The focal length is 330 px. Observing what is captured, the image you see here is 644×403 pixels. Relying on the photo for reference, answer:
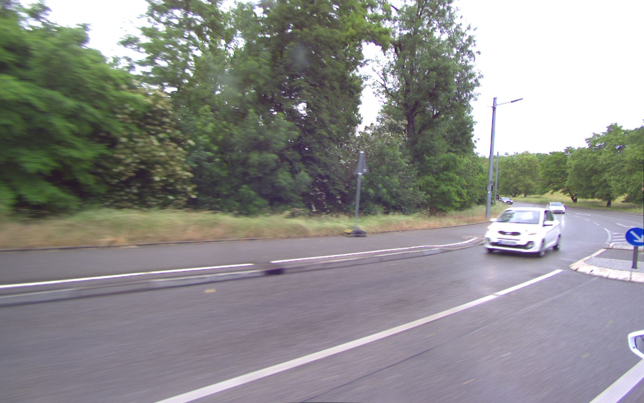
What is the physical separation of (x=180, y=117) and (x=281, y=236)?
258 inches

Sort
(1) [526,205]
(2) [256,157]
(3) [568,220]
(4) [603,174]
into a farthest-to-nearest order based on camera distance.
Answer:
(4) [603,174] > (3) [568,220] > (2) [256,157] > (1) [526,205]

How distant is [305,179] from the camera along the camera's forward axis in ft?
48.4

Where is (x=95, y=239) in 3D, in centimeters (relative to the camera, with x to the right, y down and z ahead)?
(-527, 80, 758)

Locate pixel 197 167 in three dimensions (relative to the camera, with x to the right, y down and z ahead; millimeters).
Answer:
(-5385, -1500, 13994)

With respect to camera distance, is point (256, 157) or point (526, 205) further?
point (256, 157)

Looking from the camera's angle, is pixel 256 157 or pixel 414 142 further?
pixel 414 142

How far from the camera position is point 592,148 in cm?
5416

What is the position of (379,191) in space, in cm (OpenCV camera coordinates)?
(302, -64, 1803)

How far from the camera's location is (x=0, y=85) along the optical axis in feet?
21.9

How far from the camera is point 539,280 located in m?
6.66

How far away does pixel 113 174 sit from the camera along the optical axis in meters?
11.2

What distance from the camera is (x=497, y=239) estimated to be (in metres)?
11.0

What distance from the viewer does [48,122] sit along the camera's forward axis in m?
8.03

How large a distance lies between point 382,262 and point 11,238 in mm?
8224

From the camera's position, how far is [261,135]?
13.6 metres

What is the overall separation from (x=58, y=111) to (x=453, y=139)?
44.0 meters

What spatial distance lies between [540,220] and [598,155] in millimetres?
51055

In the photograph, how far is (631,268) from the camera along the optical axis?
7098 mm

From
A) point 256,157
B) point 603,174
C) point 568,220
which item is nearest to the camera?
point 256,157

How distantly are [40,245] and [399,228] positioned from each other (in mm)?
11954

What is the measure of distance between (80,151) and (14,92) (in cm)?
204

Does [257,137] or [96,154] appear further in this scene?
[257,137]
